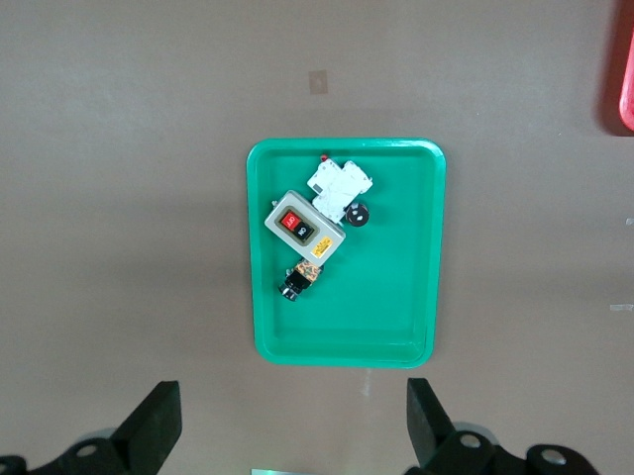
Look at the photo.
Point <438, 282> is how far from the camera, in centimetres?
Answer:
About 53.6 cm.
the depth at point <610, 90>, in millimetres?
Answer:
About 486 mm.
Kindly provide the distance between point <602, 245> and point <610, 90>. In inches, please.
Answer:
About 8.1 in.
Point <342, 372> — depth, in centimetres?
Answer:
About 60.9 cm.
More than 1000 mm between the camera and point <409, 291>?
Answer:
No.
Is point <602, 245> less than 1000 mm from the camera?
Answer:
Yes.
